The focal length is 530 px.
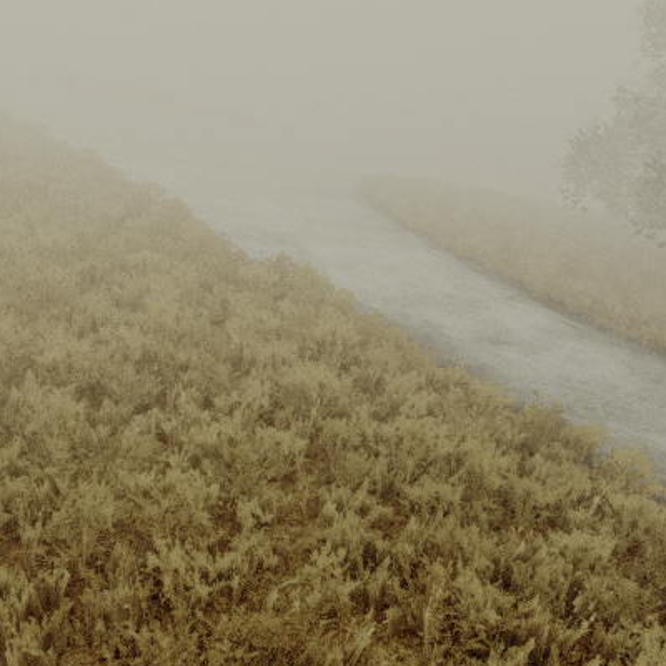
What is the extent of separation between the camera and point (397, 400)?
604cm

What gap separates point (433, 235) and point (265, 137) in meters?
33.3

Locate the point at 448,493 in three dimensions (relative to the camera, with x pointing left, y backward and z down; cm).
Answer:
(-99, -434, 136)

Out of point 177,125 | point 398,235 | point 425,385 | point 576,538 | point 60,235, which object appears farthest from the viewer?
point 177,125

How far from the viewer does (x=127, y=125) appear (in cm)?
3494

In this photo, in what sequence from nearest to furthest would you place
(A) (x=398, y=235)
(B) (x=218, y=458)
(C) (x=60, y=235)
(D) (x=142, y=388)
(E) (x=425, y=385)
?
(B) (x=218, y=458) → (D) (x=142, y=388) → (E) (x=425, y=385) → (C) (x=60, y=235) → (A) (x=398, y=235)

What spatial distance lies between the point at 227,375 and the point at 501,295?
29.2 feet

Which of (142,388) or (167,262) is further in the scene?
(167,262)

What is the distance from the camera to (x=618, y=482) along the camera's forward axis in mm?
4972

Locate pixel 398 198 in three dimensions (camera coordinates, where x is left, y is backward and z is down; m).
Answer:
(-2.73, -21.27, -5.26)

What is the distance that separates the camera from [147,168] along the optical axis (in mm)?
21055

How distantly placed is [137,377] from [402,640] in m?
3.62

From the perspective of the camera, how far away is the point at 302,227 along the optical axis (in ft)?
54.1

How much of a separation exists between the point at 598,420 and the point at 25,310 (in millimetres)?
7685

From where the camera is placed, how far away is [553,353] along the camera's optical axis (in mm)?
9668

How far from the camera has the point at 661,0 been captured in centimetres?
1703

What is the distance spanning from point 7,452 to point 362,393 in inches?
142

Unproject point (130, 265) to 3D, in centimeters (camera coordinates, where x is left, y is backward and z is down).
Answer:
(316, -915, -105)

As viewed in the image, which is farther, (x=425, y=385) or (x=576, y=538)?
(x=425, y=385)

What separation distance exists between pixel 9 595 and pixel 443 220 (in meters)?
17.6

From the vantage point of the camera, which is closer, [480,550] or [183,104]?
[480,550]
